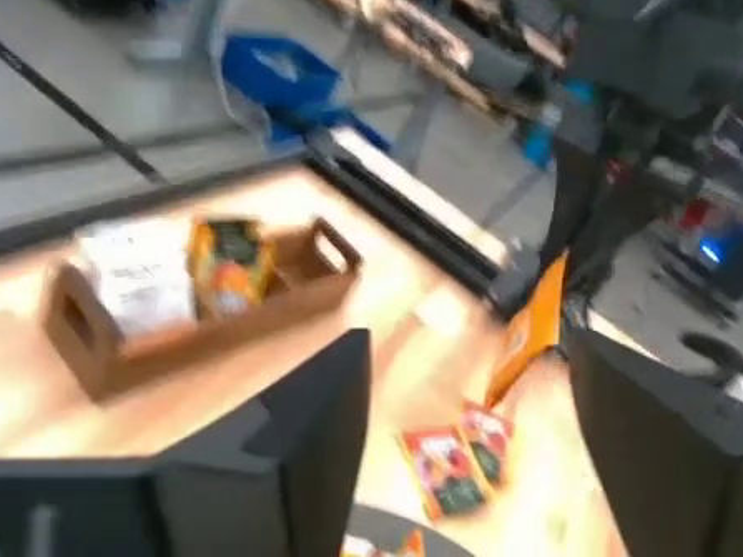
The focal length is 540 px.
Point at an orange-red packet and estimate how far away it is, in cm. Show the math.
Pixel: (444, 471)
Opposite edges: (429, 428), (461, 512)
Apparent size = sqrt((461 - 429)**2 + (512 - 428)**2) = 90 px
Real size ~ 7.4 cm
Depth = focal length * real size / apparent size = 540 * 7.4 / 90 = 44.4 cm
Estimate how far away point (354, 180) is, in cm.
74.6
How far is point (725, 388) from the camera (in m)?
0.590
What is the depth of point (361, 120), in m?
3.133
